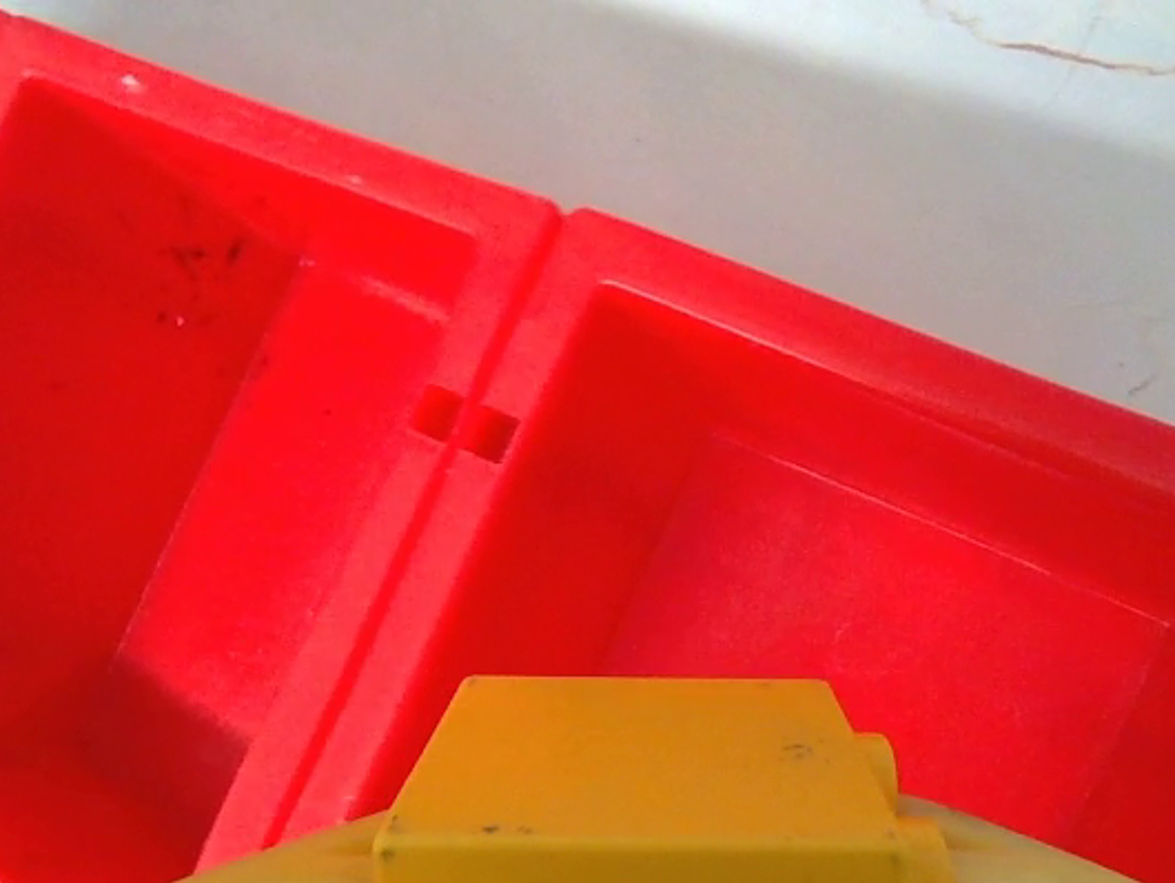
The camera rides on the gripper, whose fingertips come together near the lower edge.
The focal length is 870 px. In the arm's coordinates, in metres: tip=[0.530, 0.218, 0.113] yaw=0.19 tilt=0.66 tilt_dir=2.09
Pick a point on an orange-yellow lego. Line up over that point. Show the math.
Orange-yellow lego: at (644, 868)
Going straight down, the gripper lands at: (662, 844)
Offset right in the picture ≈ 0.007 m, after correcting for the viewing angle (in raw pixels, the point is left of the landing spot)
Offset up in the picture ≈ 0.006 m, after correcting for the viewing angle (in raw pixels, the point is below the landing spot)
Picture right, in the arm's axes = (cos(yaw), sin(yaw)) = (cos(0.19), sin(0.19)) = (0.982, 0.189)
Picture up, in the arm's axes = (-sin(yaw), cos(yaw)) = (-0.189, 0.982)
Move = offset right * picture right + offset up * picture up = 0.007 * (0.982, 0.189) + 0.006 * (-0.189, 0.982) = (0.006, 0.007) m
Target = tip + move = (0.530, 0.218) + (0.006, 0.007) = (0.536, 0.225) m
Length of the move = sqrt(0.006^2 + 0.007^2) = 0.009 m
Lined up before moving (within 0.02 m)? 0.009 < 0.02, so yes
